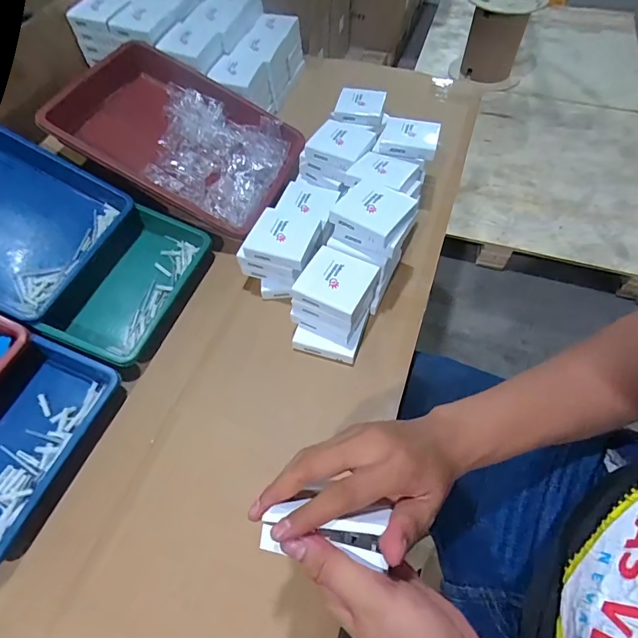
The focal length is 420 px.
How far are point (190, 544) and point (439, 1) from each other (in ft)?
8.029

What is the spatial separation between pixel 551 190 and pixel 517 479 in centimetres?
157.7

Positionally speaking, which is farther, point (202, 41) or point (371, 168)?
point (202, 41)

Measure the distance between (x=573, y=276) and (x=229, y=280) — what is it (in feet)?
4.448

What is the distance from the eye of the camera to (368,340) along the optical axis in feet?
1.924

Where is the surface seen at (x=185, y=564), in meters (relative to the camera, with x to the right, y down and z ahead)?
(-0.137, 0.251, 0.426)

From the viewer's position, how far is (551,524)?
0.376m

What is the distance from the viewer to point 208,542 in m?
0.436

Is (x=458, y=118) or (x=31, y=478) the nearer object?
(x=31, y=478)

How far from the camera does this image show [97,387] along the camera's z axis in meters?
0.531

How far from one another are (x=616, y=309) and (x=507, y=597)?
1438 millimetres

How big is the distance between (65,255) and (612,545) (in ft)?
2.238

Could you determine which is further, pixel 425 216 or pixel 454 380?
pixel 425 216

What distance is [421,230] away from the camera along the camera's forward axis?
0.666 meters

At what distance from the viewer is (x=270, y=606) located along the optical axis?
1.339 ft

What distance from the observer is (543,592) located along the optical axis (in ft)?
1.121

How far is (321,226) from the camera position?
60.2 centimetres

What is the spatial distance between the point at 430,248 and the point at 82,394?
519 millimetres

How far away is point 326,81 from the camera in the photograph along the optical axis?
1007 mm

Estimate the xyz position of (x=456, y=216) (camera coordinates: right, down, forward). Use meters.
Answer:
(0.497, -0.373, 1.509)

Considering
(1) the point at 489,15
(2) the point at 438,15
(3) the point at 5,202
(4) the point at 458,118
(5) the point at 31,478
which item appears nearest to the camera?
(5) the point at 31,478

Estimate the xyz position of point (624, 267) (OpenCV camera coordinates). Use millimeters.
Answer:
(1070, -180, 1459)

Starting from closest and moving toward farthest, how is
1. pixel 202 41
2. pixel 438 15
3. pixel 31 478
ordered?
pixel 31 478 → pixel 202 41 → pixel 438 15
